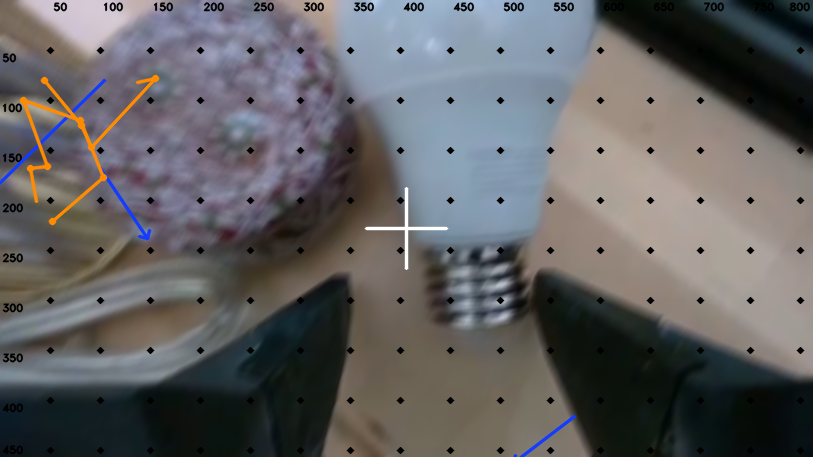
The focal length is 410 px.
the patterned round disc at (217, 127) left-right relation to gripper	Left
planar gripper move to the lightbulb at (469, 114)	Right 1 mm; up 48 mm
